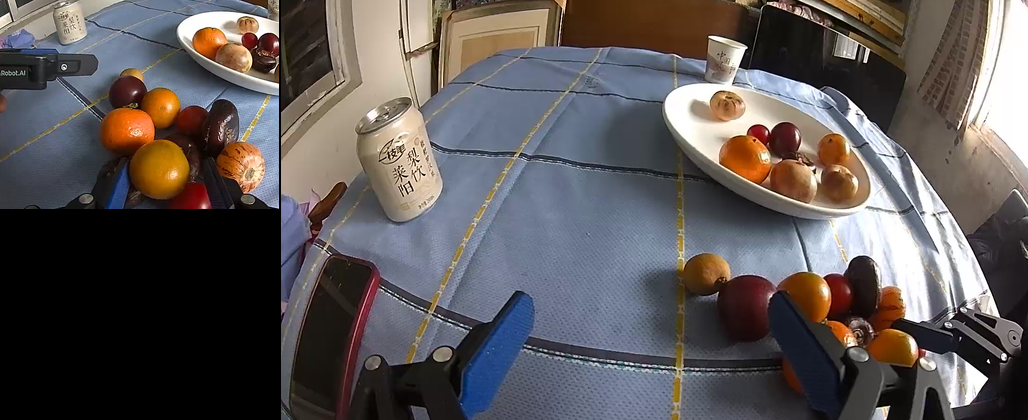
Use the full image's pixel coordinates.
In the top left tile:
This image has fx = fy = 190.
### The yellow-orange citrus located at 159,169: how wide in inches? Return JSON.
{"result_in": 1.4}

### Is the striped orange fruit located at 242,166 farther from the camera than the dark plum located at 127,91, or is it the other way around? Return JSON.
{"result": "dark plum"}

### How far from the camera would you say the yellow-orange citrus located at 159,169 is in inches? Return JSON.
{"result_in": 4.0}

